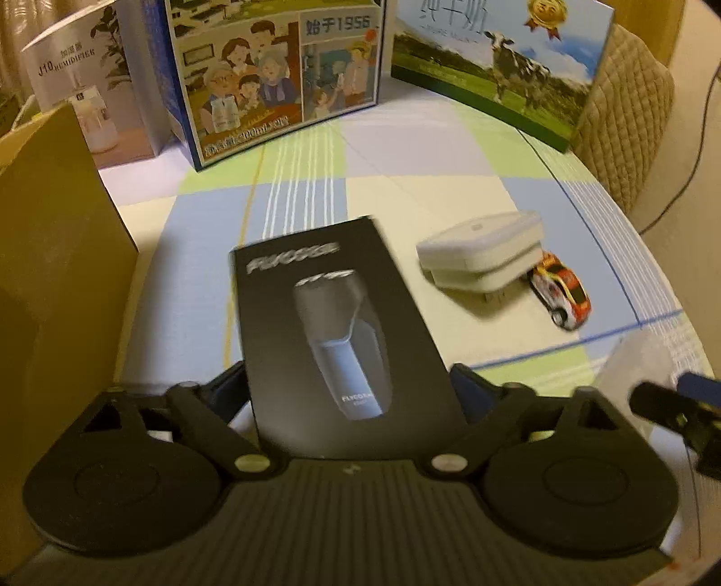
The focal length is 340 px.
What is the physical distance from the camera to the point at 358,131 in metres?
0.32

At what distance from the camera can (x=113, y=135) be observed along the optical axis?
0.26 m

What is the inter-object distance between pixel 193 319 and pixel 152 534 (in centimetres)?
16.7

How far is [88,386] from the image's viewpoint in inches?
5.17

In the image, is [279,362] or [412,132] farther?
[412,132]

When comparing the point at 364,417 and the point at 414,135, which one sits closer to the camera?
the point at 364,417

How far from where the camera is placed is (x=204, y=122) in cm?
24.5

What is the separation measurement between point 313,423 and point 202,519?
7.4cm

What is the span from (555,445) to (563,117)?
390mm

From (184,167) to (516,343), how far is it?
12.39 inches

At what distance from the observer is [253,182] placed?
0.27 meters

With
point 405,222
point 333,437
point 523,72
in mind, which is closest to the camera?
point 333,437

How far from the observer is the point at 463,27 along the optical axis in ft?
1.00

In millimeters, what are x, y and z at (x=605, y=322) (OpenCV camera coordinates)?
(186, 27, 194)

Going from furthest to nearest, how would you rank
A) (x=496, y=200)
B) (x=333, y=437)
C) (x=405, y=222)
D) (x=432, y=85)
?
(x=432, y=85) → (x=496, y=200) → (x=405, y=222) → (x=333, y=437)

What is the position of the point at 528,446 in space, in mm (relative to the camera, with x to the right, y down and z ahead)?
(38, 35, 59)

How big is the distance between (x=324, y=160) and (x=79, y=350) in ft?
0.80

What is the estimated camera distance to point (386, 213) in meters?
0.25

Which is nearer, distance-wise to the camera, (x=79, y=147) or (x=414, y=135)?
(x=79, y=147)

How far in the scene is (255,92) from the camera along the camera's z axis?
0.26m

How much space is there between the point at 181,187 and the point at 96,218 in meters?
0.12

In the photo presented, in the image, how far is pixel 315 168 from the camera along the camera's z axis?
277 mm

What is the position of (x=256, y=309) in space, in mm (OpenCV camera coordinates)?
(-41, 10, 142)
